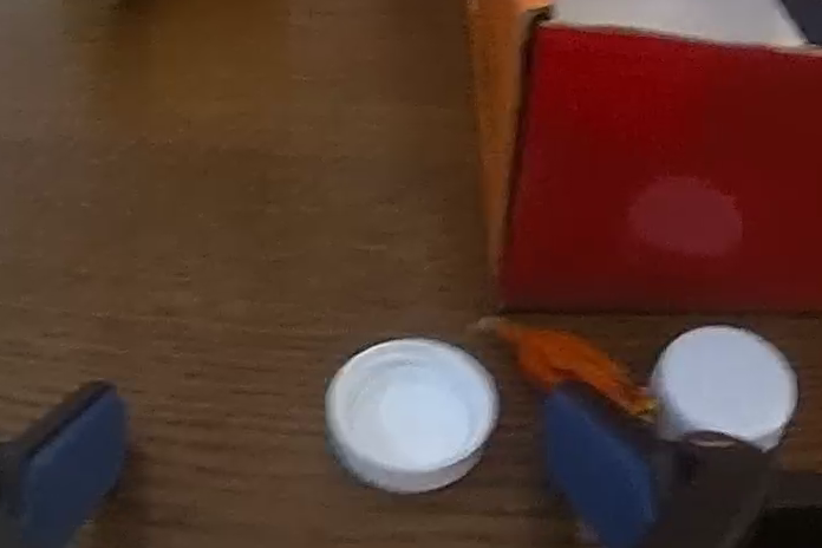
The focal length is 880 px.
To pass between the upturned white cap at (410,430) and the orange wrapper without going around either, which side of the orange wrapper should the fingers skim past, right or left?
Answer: left
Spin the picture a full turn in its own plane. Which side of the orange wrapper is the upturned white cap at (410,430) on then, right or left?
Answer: left
